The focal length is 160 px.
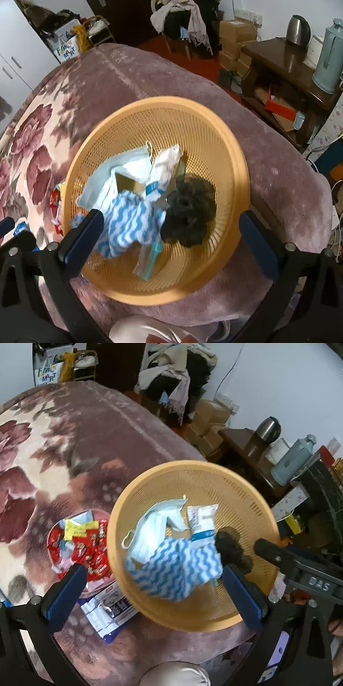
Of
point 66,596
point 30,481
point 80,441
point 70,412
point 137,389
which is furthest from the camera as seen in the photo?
point 137,389

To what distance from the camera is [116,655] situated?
7.53 inches

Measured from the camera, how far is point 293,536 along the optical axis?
789 millimetres

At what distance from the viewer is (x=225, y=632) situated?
25.2 cm

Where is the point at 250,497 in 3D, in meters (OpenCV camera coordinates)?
(0.148, -0.032, 0.279)

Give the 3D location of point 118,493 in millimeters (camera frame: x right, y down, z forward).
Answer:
(-111, -44, 327)

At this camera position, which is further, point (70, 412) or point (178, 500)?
point (70, 412)

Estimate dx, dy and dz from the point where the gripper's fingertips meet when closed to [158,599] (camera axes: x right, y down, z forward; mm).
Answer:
(-4, 74, 69)

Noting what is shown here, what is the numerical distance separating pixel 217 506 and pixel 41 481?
407 mm

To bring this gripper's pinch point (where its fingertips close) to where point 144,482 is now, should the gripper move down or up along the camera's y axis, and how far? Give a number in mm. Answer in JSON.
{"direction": "up", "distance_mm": 91}

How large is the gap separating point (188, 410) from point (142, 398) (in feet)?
1.629

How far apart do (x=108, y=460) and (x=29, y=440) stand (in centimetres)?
33.6

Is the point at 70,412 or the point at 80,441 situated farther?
the point at 70,412

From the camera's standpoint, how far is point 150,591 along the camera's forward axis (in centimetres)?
19.2

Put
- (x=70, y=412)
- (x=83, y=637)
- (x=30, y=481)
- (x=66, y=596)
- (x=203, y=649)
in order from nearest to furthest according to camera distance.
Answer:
1. (x=66, y=596)
2. (x=83, y=637)
3. (x=203, y=649)
4. (x=30, y=481)
5. (x=70, y=412)

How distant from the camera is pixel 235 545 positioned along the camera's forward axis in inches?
10.45

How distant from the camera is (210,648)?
0.776 ft

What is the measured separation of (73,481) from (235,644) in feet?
1.685

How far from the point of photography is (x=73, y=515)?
9.98 inches

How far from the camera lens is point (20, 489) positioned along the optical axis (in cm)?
26.9

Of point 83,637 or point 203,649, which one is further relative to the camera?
point 203,649

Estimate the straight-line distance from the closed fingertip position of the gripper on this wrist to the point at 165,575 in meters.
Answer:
0.107

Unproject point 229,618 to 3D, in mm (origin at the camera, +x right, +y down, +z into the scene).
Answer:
(78, 132, 171)

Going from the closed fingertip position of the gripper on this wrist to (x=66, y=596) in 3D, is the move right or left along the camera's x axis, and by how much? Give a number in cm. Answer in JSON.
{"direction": "left", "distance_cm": 4.7}

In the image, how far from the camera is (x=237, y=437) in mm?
881

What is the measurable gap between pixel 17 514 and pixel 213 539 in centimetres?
41.5

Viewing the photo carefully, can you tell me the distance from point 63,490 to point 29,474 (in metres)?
0.143
